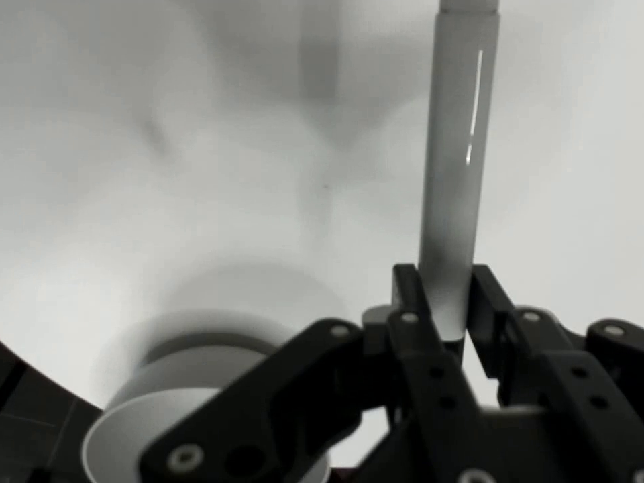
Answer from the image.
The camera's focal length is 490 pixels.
Question: How distant is the bowl at 146,429 from the point at 459,134? Round it. Don't use digits.
Answer: thirty-three centimetres

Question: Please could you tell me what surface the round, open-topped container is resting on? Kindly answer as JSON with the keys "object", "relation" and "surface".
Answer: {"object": "round open-topped container", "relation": "on", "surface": "white tabletop"}

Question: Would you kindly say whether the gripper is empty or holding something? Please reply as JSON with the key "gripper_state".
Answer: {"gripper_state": "holding something"}

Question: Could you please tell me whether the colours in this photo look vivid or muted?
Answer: Muted, almost black and white

Question: Point 393,304 vs point 62,168: is the first one nearer the camera? (yes/no)
Answer: yes

Question: From the viewpoint of this shot, is the bowl at 146,429 under 62 centimetres away? (yes/no)
Answer: yes

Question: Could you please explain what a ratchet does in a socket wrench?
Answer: It lets the handle swing back freely while turning the fastener in only one direction.

Question: How far does the point at 459,134 lie from the point of view of this shot? Round it. Don't use digits.
Answer: fourteen centimetres

